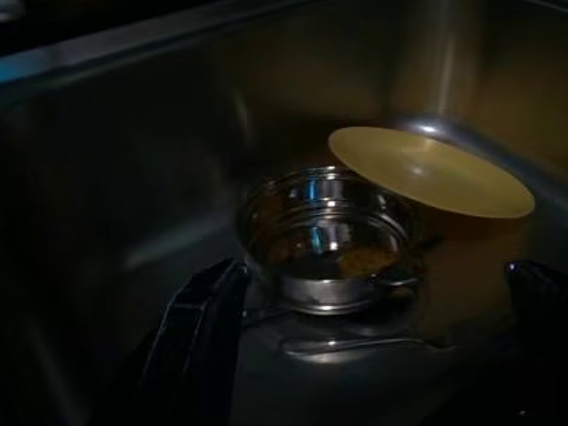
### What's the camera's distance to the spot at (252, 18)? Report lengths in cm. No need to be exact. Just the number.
50

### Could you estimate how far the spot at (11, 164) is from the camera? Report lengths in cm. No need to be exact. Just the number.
39

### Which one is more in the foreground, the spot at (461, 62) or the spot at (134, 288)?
spot at (134, 288)

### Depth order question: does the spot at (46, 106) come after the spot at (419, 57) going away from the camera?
no

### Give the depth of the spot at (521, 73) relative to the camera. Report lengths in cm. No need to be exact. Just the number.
55

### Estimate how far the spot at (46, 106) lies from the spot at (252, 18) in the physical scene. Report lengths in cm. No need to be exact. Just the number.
19

